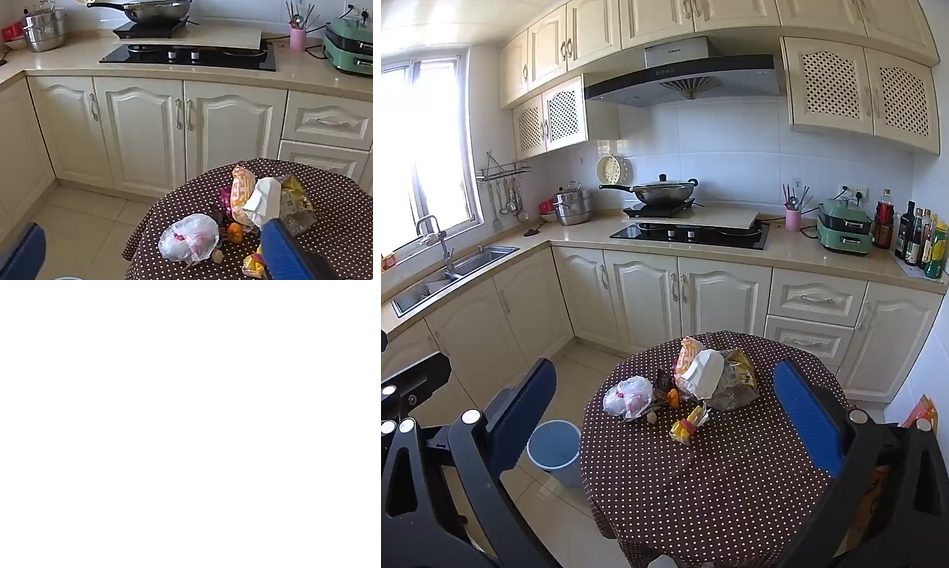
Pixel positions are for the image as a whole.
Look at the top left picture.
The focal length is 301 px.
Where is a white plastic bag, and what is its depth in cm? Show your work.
Location: (188, 238)
Opposite edges: (161, 254), (218, 227)
Apparent span = sqrt((218 - 161)^2 + (254 - 227)^2) = 63 px
True span ≈ 11.7 cm
Distance from the camera = focal length * true span / apparent span = 301 * 11.7 / 63 = 55.9 cm
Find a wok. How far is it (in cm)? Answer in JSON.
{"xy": [157, 8], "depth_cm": 125.4}
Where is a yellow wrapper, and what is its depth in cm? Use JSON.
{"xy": [254, 264], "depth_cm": 47.7}
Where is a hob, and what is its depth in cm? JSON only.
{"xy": [188, 56], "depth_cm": 121.9}
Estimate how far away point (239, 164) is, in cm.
76.8
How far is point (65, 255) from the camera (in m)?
1.40
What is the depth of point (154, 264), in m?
0.54
